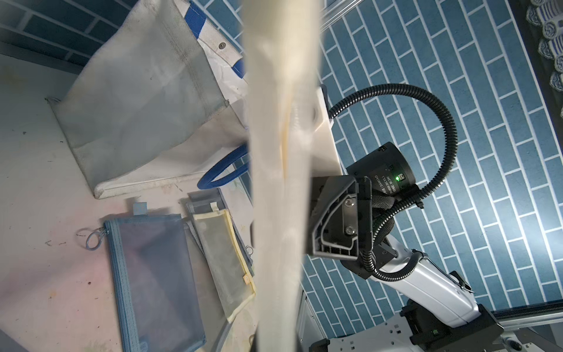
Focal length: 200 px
[request] Point (45, 83) or point (430, 84), farther from camera?
[reply] point (430, 84)
[request] Compute the depth difference, point (207, 331) minus point (49, 117). In cm, please. No need to be exact. Number only.
[reply] 9
[request] How far into the scene is the blue handle at (219, 171), counting from the camera, in cm? No need to be exact. Number only.
[reply] 33
